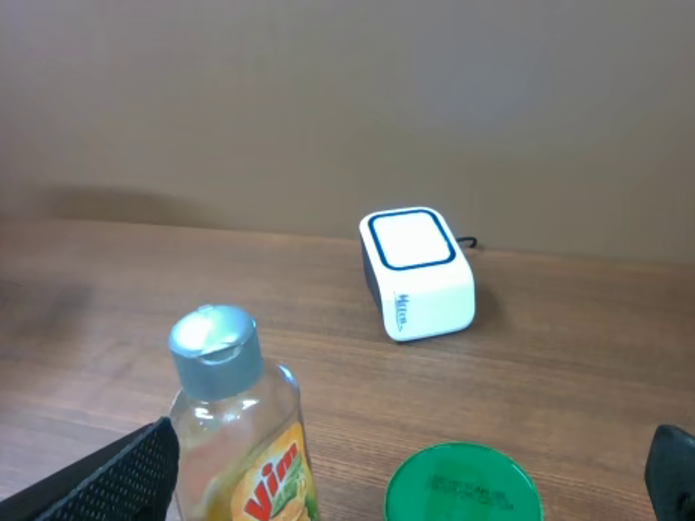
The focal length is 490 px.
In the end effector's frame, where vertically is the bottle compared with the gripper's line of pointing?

90 mm down relative to the gripper axis.

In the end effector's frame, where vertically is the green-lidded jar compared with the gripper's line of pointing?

100 mm down relative to the gripper axis.

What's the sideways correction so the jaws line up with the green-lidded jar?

Best guess: 21 mm right.

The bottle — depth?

192 mm or so.

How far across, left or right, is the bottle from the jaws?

67 mm left or so.

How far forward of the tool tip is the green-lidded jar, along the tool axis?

Roughly 74 mm.

